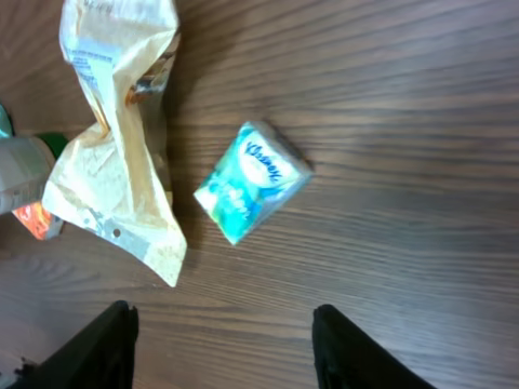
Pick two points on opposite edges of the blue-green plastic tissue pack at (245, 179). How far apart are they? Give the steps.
Actual span ≈ 4.9 cm
Edge pixels: (223, 157), (275, 209)
Apparent span = √((275 - 223)² + (209 - 157)²) = 74 px
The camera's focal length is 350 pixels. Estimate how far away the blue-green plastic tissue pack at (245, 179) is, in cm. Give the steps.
Distance = focal length × actual span / apparent span = 350 × 4.9 / 74 = 23.2 cm
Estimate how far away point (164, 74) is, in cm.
22.0
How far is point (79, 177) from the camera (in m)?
0.304
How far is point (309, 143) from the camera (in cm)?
23.2
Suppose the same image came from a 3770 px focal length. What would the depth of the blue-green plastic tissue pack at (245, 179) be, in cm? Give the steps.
Distance = focal length × actual span / apparent span = 3770 × 4.9 / 74 = 249.6 cm
